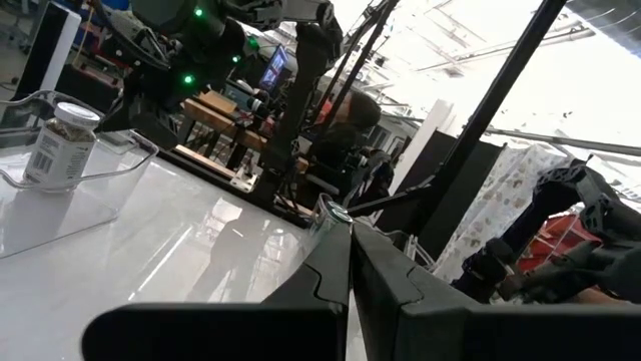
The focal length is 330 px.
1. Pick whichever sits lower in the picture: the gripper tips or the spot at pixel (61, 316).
the spot at pixel (61, 316)
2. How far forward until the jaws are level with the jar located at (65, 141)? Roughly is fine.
298 millimetres
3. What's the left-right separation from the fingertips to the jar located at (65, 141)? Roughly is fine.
334 millimetres to the left
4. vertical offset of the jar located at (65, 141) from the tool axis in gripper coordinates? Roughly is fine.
33 millimetres down
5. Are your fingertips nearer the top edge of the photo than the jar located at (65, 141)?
no
